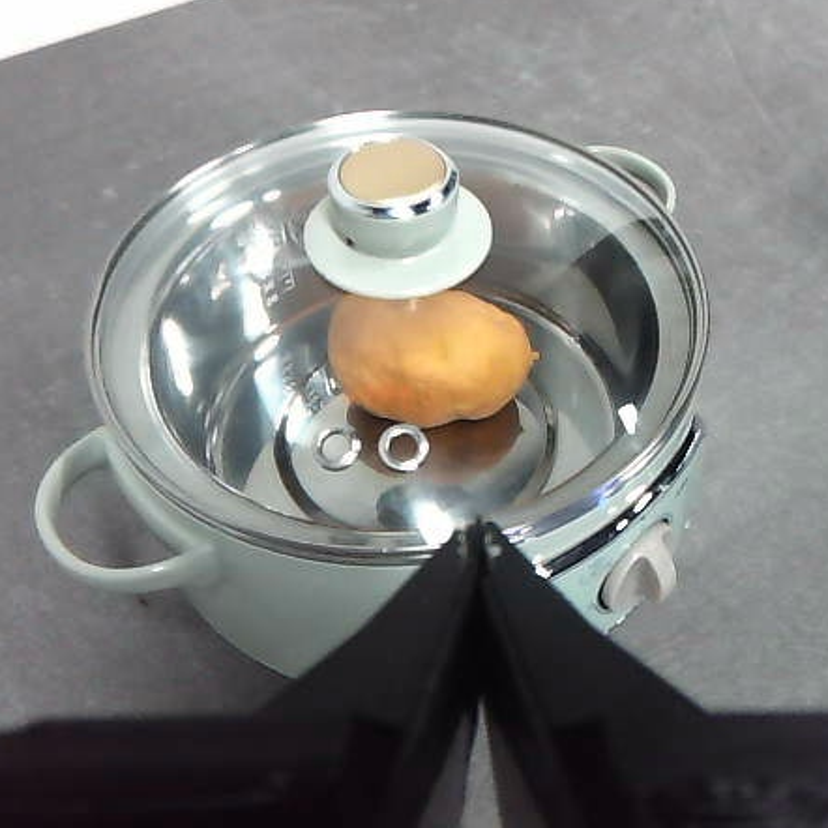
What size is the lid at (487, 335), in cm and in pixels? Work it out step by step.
Real size: about 23.7 cm
Edges: (92, 335), (705, 335)
Size in pixels = 705 - 92 = 613 px
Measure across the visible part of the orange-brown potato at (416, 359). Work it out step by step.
Real size: about 9.9 cm
Edges: (331, 362), (537, 355)
Size in pixels = sqrt((537 - 331)^2 + (362 - 355)^2) = 206 px
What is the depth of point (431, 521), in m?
0.39
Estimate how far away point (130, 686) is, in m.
0.38
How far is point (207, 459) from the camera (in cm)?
32.8
